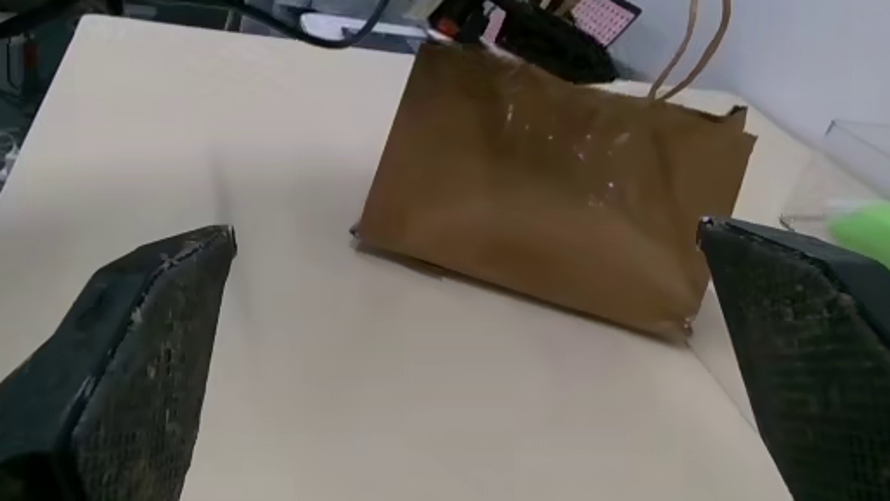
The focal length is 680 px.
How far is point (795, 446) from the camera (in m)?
0.078
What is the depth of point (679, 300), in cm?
38.0
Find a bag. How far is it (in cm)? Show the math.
Position in the image: (539, 186)
Edges: (522, 292), (587, 87)
Apparent size = sqrt((587 - 522)^2 + (292 - 87)^2) = 215 px
True size ≈ 12.1 cm
Distance = focal length * true size / apparent size = 680 * 12.1 / 215 = 38.3 cm
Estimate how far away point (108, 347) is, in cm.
6.5
